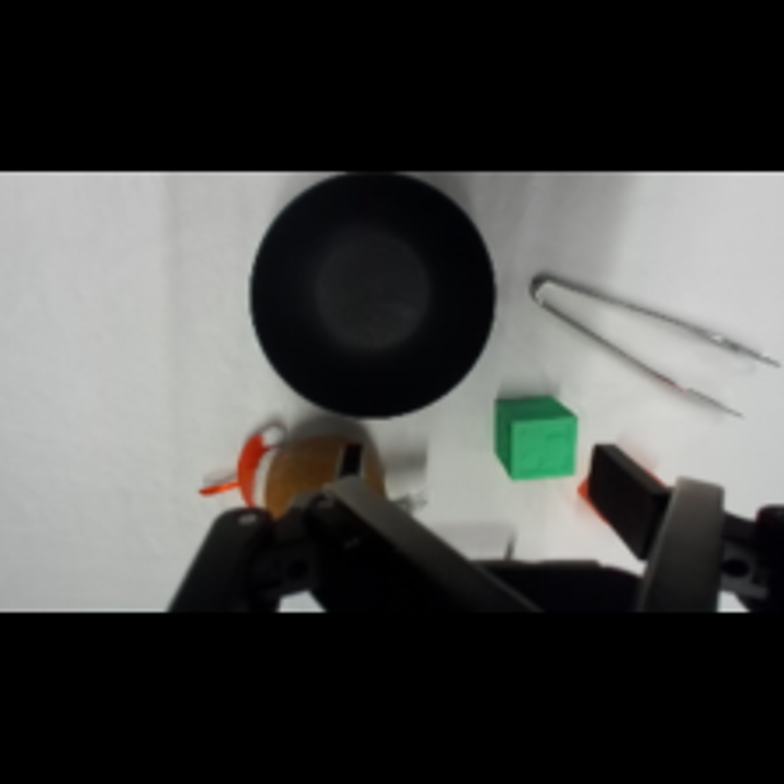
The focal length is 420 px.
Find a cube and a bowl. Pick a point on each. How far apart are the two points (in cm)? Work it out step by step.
Cube: pixel (533, 435), depth ≈ 35.9 cm
Bowl: pixel (372, 295), depth ≈ 35.6 cm
Offset across the image ≈ 18.0 cm
Depth offset = 35.9 − 35.6 = 0.3 cm
Straight-line distance = √(offset across the image² + depth offset²) = √(18.0² + 0.3²) = 18.0 cm
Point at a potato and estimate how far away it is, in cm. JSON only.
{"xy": [313, 467], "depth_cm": 32.9}
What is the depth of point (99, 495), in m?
0.400
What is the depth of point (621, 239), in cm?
36.0
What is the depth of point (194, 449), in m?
0.393
